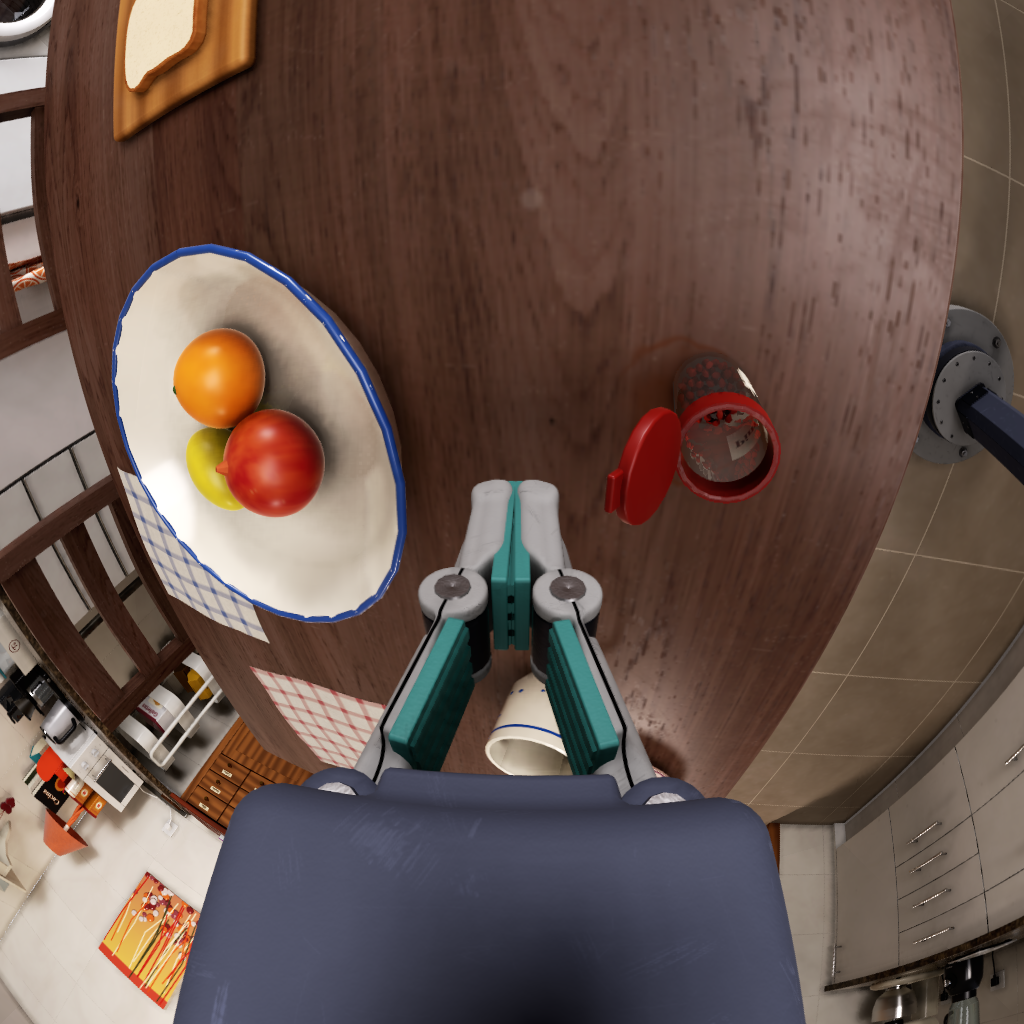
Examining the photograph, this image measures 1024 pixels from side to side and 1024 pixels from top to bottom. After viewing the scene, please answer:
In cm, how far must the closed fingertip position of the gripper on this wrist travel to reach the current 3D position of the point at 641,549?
20.3

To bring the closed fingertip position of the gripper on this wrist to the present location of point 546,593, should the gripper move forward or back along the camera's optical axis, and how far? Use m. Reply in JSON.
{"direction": "back", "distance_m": 0.037}

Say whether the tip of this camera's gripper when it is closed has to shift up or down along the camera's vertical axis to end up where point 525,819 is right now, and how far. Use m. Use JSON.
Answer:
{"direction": "down", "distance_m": 0.028}

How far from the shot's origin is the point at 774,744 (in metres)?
1.495

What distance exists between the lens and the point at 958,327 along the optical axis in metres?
0.642

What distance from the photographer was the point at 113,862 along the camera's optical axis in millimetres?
1458

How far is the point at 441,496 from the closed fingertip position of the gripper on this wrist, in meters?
0.215

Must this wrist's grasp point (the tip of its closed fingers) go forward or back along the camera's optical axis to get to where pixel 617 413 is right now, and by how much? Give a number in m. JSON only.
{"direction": "forward", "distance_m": 0.137}

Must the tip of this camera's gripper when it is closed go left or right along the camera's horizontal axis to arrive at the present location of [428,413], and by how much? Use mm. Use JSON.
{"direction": "left", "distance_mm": 55}

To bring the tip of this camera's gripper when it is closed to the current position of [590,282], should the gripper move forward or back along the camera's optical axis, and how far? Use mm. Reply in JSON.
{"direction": "forward", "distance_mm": 101}

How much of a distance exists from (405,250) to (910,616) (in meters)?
1.541

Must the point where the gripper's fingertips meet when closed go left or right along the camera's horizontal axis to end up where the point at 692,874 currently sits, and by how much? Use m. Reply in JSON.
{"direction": "right", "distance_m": 0.019}

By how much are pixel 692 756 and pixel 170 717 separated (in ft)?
8.596

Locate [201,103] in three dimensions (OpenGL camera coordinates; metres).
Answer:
(-0.232, 0.306, -0.216)

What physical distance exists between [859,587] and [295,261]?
1.402 metres

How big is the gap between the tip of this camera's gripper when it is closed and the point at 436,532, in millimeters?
235

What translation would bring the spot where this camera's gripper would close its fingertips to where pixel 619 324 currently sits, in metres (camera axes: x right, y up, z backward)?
(0.058, 0.110, -0.109)

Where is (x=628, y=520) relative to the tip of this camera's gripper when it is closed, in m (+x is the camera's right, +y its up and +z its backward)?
(0.040, 0.005, -0.029)

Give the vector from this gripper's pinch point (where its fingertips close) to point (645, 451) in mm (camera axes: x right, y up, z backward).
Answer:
(43, 28, -18)

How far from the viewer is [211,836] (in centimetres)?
175.5
